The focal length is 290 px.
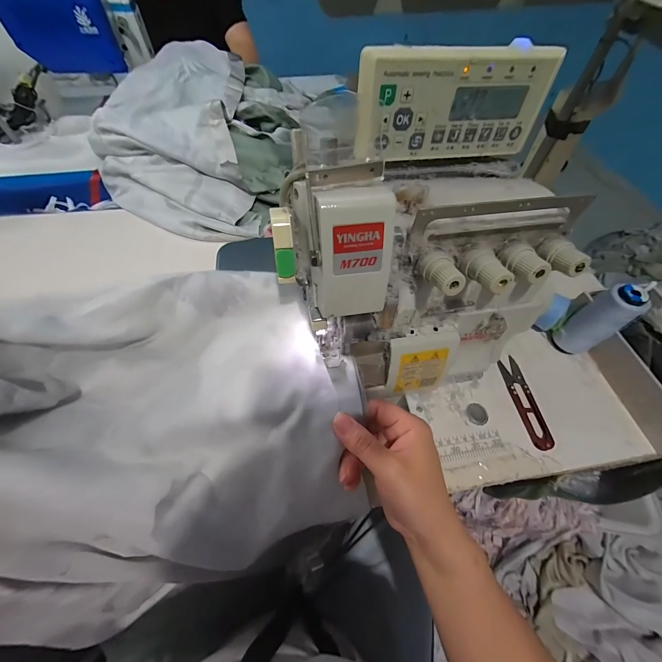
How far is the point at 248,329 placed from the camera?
277 millimetres

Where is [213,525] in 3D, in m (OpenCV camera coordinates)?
(-0.103, 0.171, 0.255)

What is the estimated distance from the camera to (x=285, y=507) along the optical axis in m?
0.25

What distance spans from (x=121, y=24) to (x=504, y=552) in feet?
5.73

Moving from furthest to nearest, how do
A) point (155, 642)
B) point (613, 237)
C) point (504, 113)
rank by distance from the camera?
point (613, 237)
point (155, 642)
point (504, 113)

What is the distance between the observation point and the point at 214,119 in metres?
0.51

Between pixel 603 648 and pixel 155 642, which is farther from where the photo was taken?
pixel 603 648

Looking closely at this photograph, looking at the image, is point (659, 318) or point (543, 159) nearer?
point (659, 318)

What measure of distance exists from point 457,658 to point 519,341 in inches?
13.69

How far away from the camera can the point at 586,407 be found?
36.2 cm

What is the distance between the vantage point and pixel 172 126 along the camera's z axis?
51.9cm

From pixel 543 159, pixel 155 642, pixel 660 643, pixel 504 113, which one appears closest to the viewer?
pixel 504 113

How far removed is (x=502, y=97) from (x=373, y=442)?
28.8cm

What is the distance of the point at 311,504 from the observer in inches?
10.46

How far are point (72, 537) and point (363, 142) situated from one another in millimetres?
386

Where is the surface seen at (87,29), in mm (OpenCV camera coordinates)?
(-509, -631, 609)

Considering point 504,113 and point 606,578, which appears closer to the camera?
point 504,113

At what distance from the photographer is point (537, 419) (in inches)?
13.90

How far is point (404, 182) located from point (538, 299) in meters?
0.18

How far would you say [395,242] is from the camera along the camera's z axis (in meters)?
0.20

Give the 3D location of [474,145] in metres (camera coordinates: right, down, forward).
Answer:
(0.121, -0.157, 0.246)

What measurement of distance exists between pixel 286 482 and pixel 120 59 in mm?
968

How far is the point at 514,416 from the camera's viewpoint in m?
0.36
